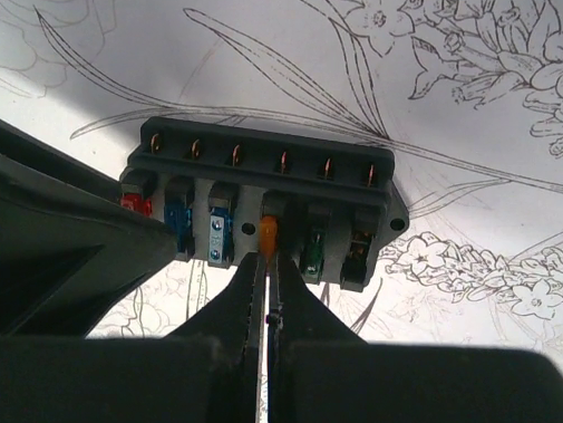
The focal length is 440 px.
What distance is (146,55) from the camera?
156 millimetres

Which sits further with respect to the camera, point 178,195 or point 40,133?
point 40,133

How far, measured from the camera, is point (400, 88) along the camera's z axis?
0.488 feet

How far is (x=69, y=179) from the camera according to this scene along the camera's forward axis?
132mm

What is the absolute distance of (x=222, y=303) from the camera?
0.096 meters

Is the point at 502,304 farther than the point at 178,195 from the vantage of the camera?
Yes

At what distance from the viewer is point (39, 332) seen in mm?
113

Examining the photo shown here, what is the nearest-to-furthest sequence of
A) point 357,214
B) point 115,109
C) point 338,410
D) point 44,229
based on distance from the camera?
point 338,410, point 44,229, point 357,214, point 115,109

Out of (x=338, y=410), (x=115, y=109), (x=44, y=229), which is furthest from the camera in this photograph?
(x=115, y=109)

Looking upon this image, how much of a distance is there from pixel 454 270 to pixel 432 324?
0.030 meters

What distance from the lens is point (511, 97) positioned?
0.145 m

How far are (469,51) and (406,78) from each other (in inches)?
0.82

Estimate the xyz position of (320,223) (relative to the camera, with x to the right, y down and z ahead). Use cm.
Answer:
(1.3, 0.4, 14.4)

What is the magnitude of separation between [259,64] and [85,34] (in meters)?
0.064

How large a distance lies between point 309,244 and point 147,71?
8.6 centimetres

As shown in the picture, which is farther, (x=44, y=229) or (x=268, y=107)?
(x=268, y=107)

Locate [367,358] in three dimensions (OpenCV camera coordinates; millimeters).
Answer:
(7, 11, 34)

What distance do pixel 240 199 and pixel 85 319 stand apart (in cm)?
6.1

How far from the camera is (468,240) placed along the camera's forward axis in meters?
0.174

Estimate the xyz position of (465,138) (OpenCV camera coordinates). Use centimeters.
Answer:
(6.4, -2.5, 15.4)

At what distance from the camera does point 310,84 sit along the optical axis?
0.500 feet

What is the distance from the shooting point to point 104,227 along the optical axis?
113 millimetres

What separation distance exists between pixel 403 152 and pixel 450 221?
1.37 inches
